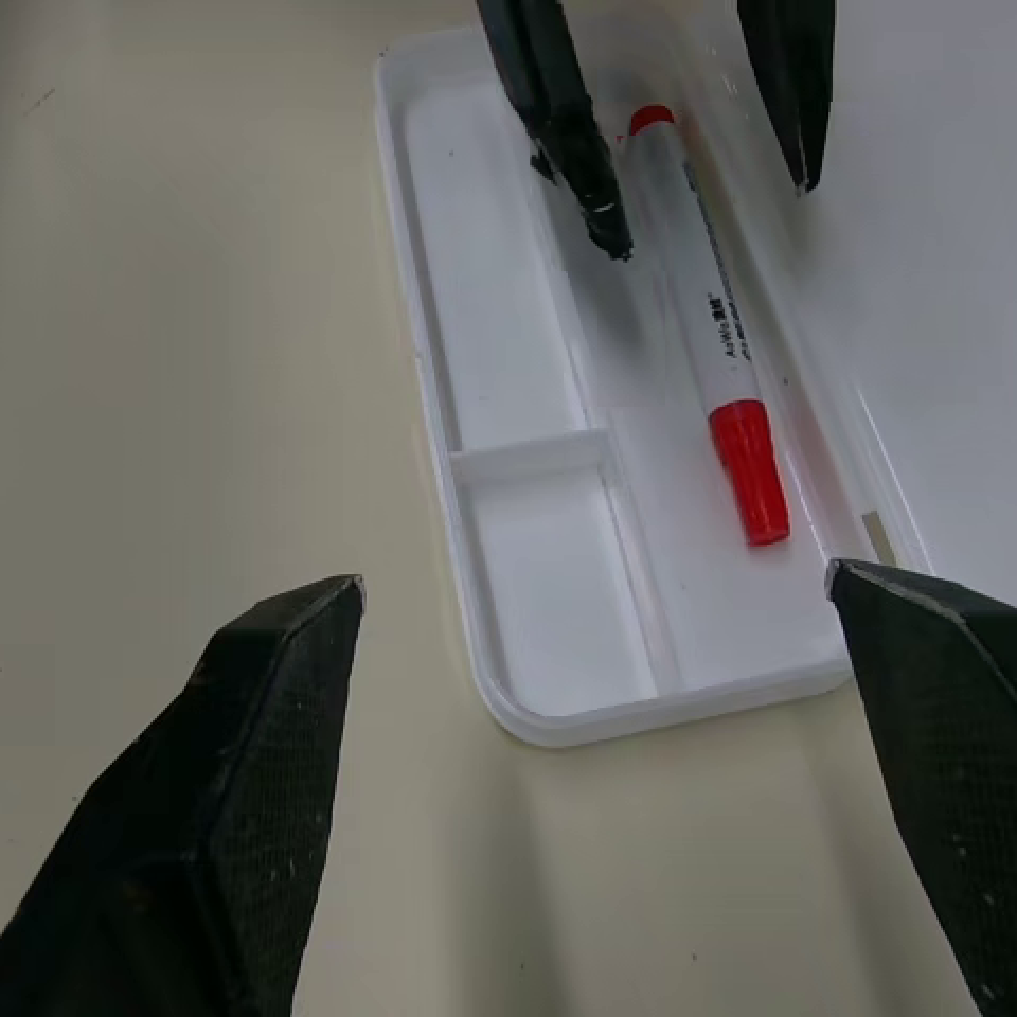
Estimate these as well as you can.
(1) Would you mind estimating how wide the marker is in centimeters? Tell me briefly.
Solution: The estimated width of the marker is 1.3 centimetres.
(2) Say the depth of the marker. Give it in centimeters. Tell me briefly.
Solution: Relative to the camera, the marker sits at a depth of 20.0 centimetres.
